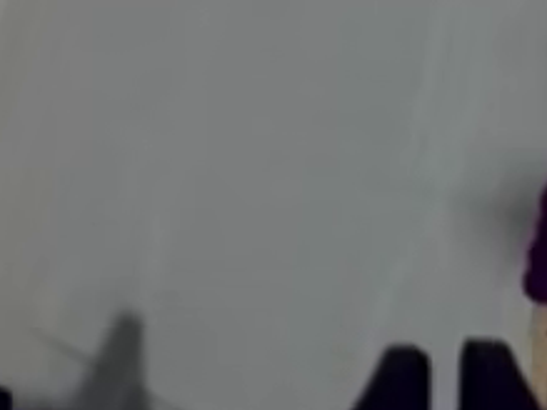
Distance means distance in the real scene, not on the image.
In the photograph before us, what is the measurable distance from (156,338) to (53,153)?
16.3 centimetres

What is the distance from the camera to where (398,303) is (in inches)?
19.67

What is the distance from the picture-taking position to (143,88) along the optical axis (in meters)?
0.627

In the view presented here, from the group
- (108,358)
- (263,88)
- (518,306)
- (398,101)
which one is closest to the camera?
(518,306)

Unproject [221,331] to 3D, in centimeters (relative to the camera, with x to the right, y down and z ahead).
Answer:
(-3.2, 7.5, 57.8)

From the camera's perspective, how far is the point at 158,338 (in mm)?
614

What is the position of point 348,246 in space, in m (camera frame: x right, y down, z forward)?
(0.040, 0.022, 0.522)

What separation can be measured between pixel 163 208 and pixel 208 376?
0.108 metres

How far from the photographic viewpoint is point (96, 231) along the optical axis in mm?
656

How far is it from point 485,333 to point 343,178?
117 millimetres

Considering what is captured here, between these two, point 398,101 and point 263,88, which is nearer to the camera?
point 398,101

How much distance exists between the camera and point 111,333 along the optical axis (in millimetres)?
643

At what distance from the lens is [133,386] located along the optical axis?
628mm

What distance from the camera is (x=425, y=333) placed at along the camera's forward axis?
489mm

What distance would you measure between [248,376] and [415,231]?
0.142m

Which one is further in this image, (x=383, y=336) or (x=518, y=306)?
(x=383, y=336)

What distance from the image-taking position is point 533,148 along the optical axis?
454 mm

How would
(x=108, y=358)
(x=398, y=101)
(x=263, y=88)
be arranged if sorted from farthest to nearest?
(x=108, y=358)
(x=263, y=88)
(x=398, y=101)

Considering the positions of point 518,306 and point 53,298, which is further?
point 53,298

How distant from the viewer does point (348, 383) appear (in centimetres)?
51.8

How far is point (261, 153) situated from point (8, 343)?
0.289 meters

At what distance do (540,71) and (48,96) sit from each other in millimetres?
380

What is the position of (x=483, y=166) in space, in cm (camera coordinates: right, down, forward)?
(10.3, -1.9, 47.1)
